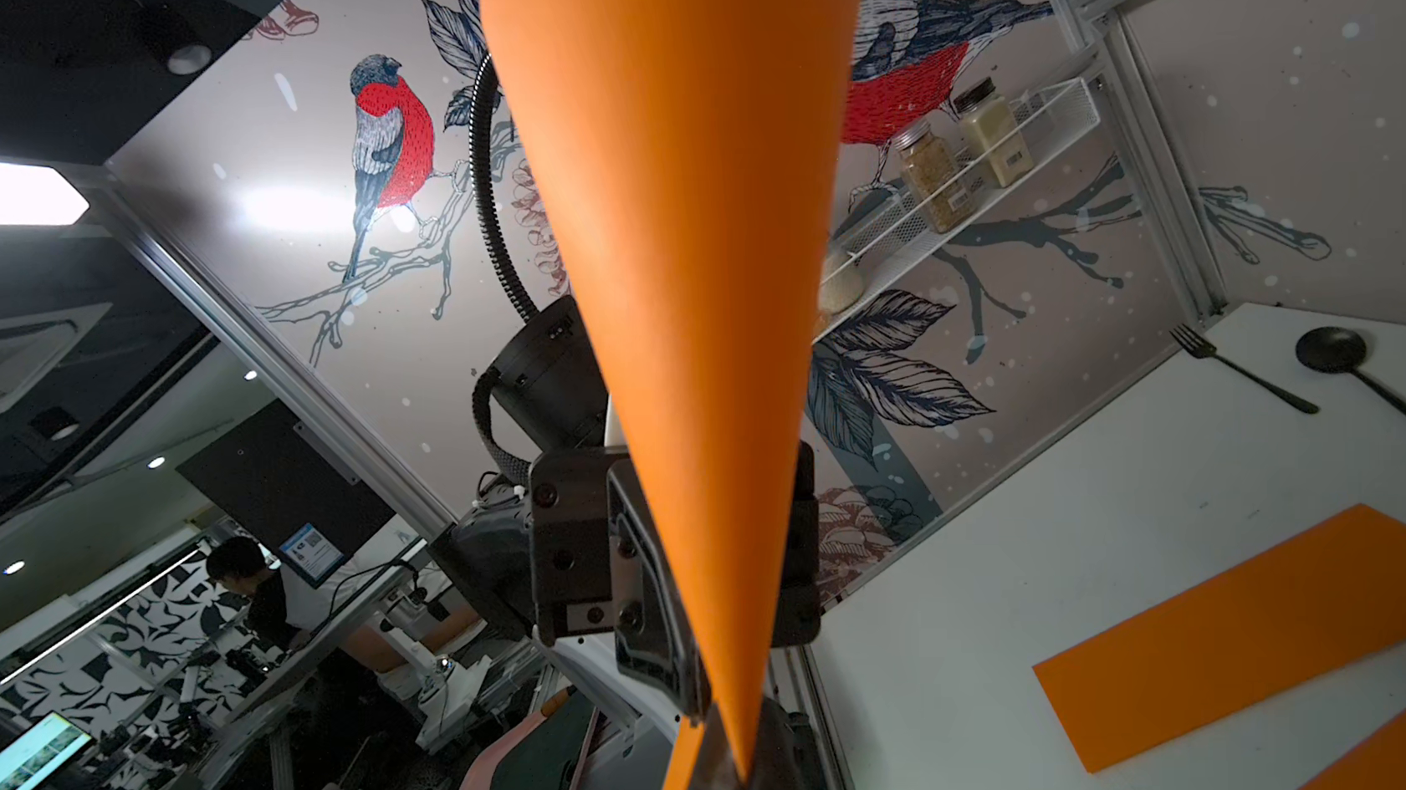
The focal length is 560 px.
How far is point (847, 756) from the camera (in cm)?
60.2
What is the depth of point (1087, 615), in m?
0.55
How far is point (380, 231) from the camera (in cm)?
68.5
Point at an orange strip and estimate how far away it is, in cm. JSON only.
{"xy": [1360, 584], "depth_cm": 43.3}
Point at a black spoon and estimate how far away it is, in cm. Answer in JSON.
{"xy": [1331, 348], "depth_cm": 58.0}
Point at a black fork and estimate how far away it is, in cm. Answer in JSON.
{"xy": [1187, 337], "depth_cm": 73.8}
